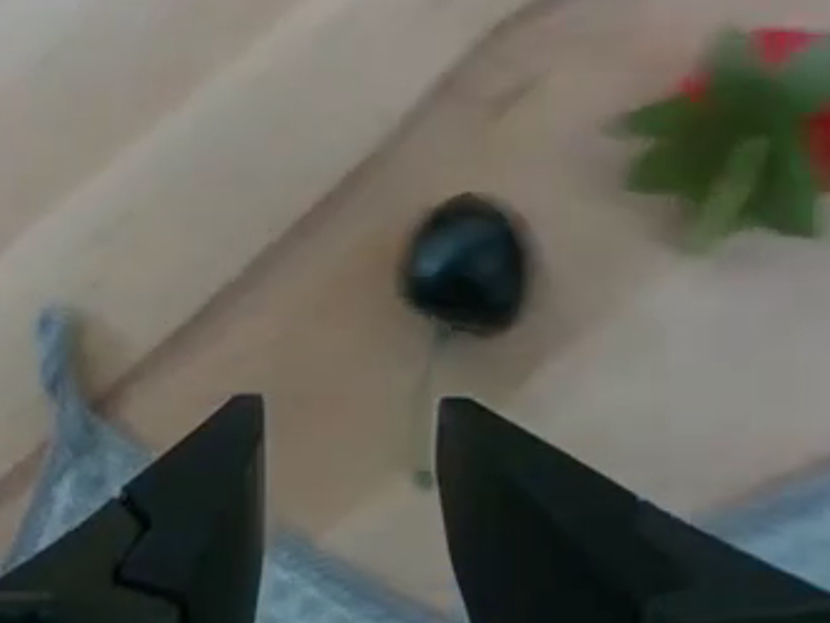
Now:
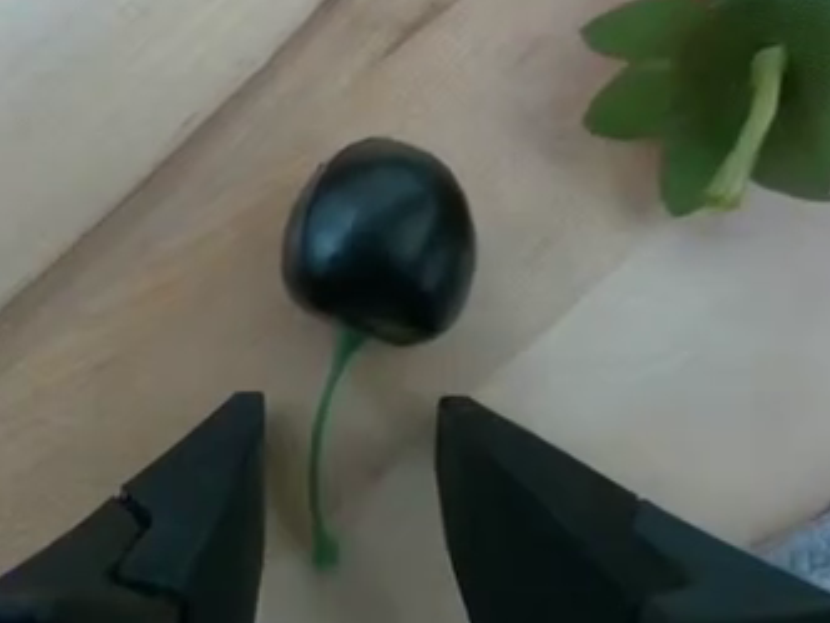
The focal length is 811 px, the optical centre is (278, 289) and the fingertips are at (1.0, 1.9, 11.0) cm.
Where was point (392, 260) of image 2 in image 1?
[472, 283]
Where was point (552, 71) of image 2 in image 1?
[608, 138]
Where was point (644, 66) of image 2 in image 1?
[666, 144]
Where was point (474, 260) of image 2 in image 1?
[537, 280]
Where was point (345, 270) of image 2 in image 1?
[438, 288]
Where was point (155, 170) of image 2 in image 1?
[315, 207]
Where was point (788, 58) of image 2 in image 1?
[770, 144]
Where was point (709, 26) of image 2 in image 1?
[710, 119]
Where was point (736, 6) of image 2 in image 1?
[729, 107]
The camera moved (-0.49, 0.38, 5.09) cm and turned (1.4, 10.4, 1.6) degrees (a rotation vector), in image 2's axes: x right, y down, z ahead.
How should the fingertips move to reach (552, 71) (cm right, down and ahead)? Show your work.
In image 1: (608, 138)
Lens distortion: small
Corrected for the turn = (608, 138) rotated by (-1.4, -10.4, -1.6) degrees = (442, 159)
Parallax in x = 442 - 552 = -110 px
Pixels from centre = 442 - 278 = 164 px
Depth = (focal length · move right - pixels from centre · move ahead) / parallax = (811 · (-0.49) - 164 · 5.09) / (-110) = (-397.39 - 834.76) / (-110) = -1232.15 / (-110) = 11.2 cm
Right of the camera = (x - centre x) · depth / focal length = (552 - 278) · 11.2 / 811 = 3.8 cm
Down from the camera = (y - centre y) · depth / focal length = (71 - 289) · 11.2 / 811 = -3.0 cm
From the fingertips = (right, down, depth) - fingertips = (3.8, -3.0, 11.2) - (1.0, 1.9, 11.0) = (2.8, -4.9, 0.2) cm
Between the fingers? no
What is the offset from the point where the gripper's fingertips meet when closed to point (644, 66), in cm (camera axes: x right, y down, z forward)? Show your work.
In image 1: (666, 144)
Lens distortion: small
Corrected for the turn = (666, 144) rotated by (-1.4, -10.4, -1.6) degrees = (493, 165)
Parallax in x = 493 - 644 = -151 px
Pixels from centre = 493 - 278 = 215 px
Depth = (focal length · move right - pixels from centre · move ahead) / parallax = (811 · (-0.49) - 215 · 5.09) / (-151) = (-397.39 - 1094.35) / (-151) = -1491.74 / (-151) = 9.9 cm
Right of the camera = (x - centre x) · depth / focal length = (644 - 278) · 9.9 / 811 = 4.5 cm
Down from the camera = (y - centre y) · depth / focal length = (66 - 289) · 9.9 / 811 = -2.7 cm
From the fingertips = (right, down, depth) - fingertips = (4.5, -2.7, 9.9) - (1.0, 1.9, 11.0) = (3.5, -4.6, -1.1) cm
Between the fingers? no
